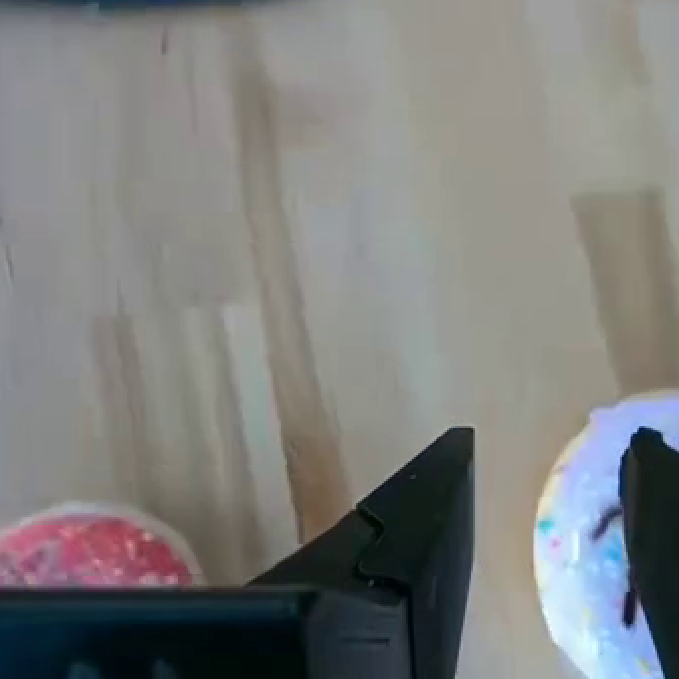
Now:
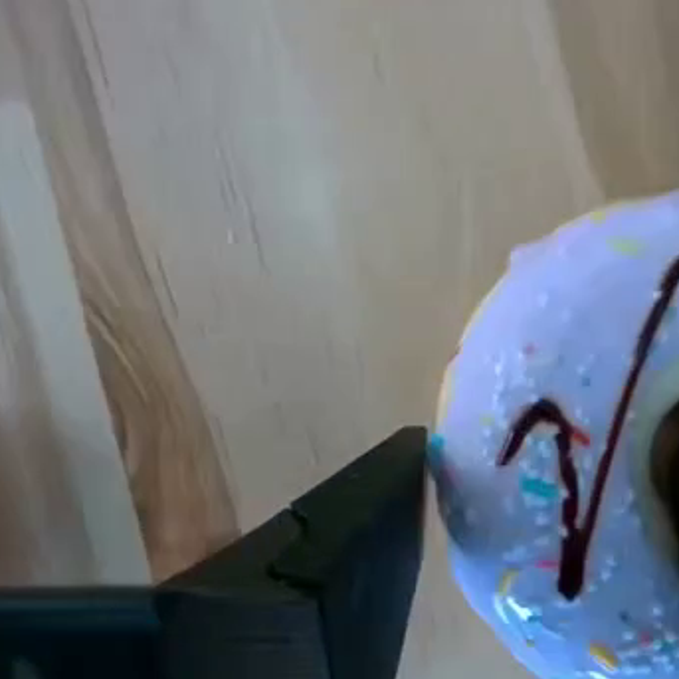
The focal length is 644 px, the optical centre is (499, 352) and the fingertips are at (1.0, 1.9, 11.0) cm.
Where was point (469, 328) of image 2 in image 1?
[565, 456]
